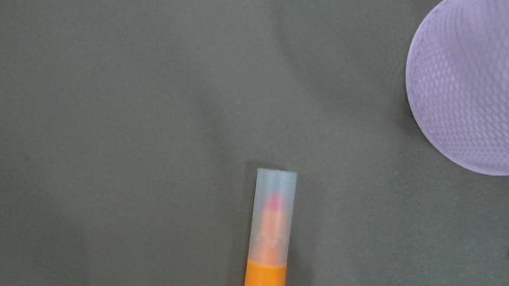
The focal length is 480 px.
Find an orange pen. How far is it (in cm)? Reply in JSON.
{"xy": [275, 186], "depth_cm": 18.7}
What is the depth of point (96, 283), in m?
0.187
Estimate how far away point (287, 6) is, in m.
0.203
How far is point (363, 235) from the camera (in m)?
0.201
